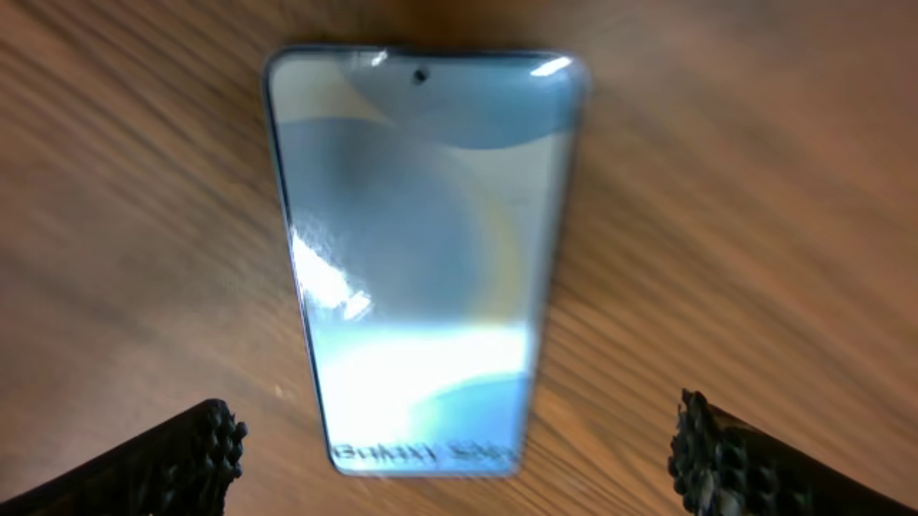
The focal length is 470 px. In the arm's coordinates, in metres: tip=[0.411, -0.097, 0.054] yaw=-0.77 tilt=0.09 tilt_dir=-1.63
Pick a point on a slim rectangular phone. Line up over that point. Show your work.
Slim rectangular phone: pixel (422, 138)
Spot straight below the gripper: (447, 285)
Gap right in the image ≈ -0.006 m
Gap up in the image ≈ 0.044 m
Image right, in the arm's axes = (cos(yaw), sin(yaw)) = (cos(-0.77), sin(-0.77)) = (0.718, -0.696)
Image up, in the arm's axes = (-sin(yaw), cos(yaw)) = (0.696, 0.718)
Move = gap right · image right + gap up · image up = -0.006 · (0.718, -0.696) + 0.044 · (0.696, 0.718) = (0.026, 0.036) m
Goal = tip + move = (0.411, -0.097) + (0.026, 0.036) = (0.437, -0.061) m
Distance to move = √(0.026² + 0.036²) = 0.044 m
Lined up already (within 0.02 m)? 0.044 ≥ 0.02, so no
